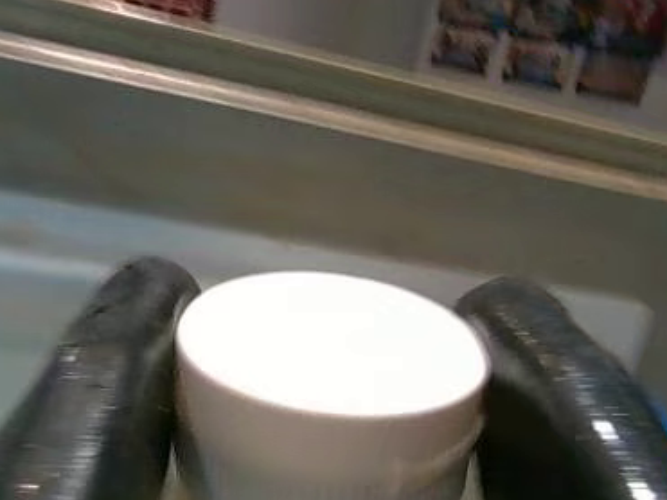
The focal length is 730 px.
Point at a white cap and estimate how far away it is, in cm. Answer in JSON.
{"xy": [328, 383], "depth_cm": 7.3}
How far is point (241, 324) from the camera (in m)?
0.084
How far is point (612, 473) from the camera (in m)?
0.061
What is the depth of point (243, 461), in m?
0.072
